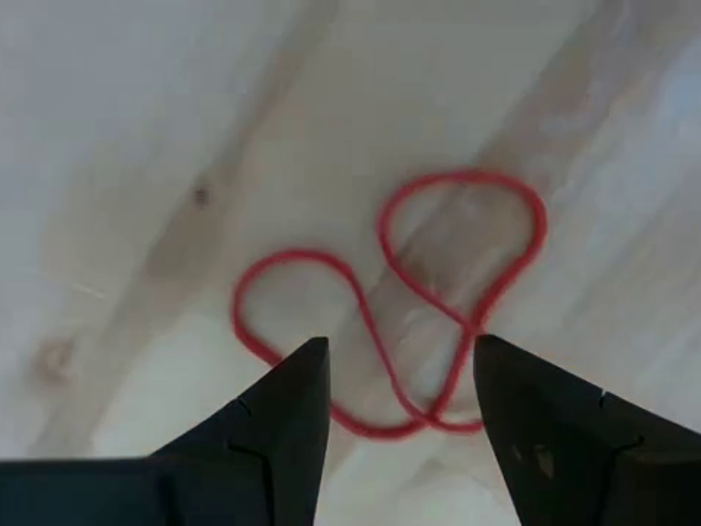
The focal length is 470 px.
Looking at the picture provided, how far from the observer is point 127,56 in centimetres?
9.8

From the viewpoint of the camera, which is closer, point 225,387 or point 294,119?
point 294,119

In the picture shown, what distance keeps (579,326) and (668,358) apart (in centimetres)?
3.5

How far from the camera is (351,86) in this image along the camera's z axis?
0.105 metres

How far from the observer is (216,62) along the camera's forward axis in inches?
3.96

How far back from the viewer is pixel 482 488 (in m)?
0.155

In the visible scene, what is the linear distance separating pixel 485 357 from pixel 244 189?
0.216 feet

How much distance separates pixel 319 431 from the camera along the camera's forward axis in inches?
3.46

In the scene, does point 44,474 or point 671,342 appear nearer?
point 44,474

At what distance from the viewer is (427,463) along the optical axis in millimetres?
148

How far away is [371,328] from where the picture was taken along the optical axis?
12.8 cm

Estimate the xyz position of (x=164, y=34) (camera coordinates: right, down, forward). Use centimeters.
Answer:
(-3.8, -4.7, 9.8)

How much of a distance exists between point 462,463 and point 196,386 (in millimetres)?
86

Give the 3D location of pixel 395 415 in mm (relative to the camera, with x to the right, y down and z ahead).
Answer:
(13, 45, 140)

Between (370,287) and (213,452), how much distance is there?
7.1 cm

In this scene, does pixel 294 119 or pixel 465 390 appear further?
pixel 465 390

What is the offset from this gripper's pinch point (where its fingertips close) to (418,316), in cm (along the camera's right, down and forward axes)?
(0.7, -0.6, 1.9)

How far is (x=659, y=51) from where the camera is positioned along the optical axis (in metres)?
0.109

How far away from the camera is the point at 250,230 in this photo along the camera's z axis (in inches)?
4.52

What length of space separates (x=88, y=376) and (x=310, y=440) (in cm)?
7.7

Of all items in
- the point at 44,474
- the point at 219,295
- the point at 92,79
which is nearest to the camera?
the point at 44,474

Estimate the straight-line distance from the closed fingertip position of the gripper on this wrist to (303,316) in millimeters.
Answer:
29

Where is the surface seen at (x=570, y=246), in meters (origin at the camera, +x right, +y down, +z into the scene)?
(0.059, -0.004, 0.125)

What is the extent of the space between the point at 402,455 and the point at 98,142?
0.120 metres

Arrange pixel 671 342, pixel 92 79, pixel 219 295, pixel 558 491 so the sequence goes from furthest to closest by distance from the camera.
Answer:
1. pixel 671 342
2. pixel 219 295
3. pixel 92 79
4. pixel 558 491

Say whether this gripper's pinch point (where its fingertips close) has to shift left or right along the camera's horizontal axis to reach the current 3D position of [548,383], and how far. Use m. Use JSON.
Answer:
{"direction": "right", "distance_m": 0.021}

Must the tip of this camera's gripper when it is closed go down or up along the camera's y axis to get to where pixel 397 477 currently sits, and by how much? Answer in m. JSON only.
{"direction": "down", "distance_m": 0.048}
